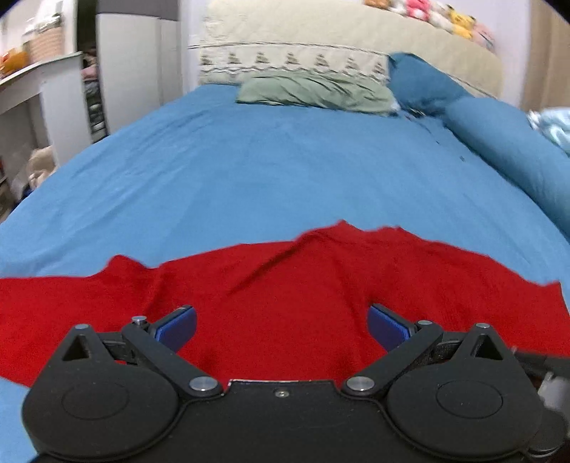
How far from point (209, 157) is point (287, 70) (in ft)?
3.21

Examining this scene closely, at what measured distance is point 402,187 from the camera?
441 millimetres

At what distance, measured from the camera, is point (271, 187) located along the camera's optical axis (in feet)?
1.34

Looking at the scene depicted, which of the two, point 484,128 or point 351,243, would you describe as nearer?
point 351,243

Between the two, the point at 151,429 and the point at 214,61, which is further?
the point at 214,61

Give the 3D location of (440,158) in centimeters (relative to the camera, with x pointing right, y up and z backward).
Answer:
(43.5, 24.6, -60.0)

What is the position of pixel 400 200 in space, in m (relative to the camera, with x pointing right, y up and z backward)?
(0.199, 0.079, -0.405)

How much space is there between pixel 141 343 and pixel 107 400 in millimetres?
33

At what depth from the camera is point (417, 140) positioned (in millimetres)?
696

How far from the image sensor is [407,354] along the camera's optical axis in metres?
0.07

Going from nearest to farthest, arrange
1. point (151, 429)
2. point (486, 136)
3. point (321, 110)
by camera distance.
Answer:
point (151, 429)
point (486, 136)
point (321, 110)

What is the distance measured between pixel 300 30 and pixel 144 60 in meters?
0.78

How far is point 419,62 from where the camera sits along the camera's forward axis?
937 mm

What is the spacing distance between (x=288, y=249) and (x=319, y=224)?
0.07m

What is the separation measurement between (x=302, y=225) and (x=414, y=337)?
10.42 inches

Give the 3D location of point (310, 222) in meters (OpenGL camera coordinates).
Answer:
(0.038, 0.033, -0.343)

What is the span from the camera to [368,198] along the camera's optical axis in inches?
15.89

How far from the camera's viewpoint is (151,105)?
1072mm

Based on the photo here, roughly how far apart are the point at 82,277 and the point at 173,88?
4.703ft

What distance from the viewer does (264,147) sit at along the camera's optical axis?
1.773ft

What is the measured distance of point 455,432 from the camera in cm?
3.7

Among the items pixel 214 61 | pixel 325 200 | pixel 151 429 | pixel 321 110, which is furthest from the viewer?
pixel 214 61

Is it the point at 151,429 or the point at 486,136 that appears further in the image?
the point at 486,136
